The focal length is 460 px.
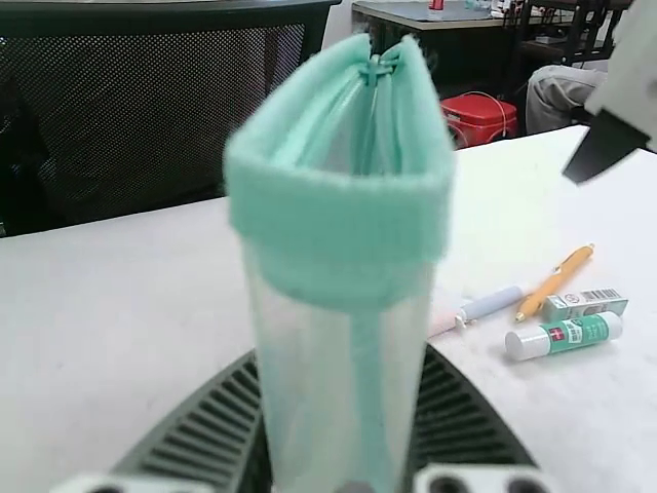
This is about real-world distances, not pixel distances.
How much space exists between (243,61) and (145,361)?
411 millimetres

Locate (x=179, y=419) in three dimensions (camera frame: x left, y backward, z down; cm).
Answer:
(3.9, -12.0, 4.4)

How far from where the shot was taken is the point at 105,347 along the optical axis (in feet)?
1.043

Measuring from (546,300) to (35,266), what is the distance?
0.413m

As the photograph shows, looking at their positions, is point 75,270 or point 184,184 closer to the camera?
point 75,270

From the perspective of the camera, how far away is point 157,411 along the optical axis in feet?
0.907

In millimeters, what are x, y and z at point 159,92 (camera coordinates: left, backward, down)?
(205, -558, -185)

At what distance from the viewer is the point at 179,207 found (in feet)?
1.576

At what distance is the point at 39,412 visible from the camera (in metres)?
0.275

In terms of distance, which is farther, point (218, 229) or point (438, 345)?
point (218, 229)

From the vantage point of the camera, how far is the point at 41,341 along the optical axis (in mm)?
322

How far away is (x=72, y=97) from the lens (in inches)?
20.45

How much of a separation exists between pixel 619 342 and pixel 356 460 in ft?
0.929

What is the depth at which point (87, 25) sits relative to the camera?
473 mm

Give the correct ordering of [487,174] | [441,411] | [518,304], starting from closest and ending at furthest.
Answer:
[441,411] → [518,304] → [487,174]

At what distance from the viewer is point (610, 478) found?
245mm

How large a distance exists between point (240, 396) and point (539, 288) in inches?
12.33

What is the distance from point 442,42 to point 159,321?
6.539 feet

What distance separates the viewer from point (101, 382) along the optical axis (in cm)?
29.3

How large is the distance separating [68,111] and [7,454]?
404mm

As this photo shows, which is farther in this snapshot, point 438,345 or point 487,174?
point 487,174

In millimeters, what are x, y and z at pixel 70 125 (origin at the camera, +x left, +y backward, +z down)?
(301, -540, -141)

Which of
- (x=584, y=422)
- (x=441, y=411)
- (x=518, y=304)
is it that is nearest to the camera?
(x=441, y=411)
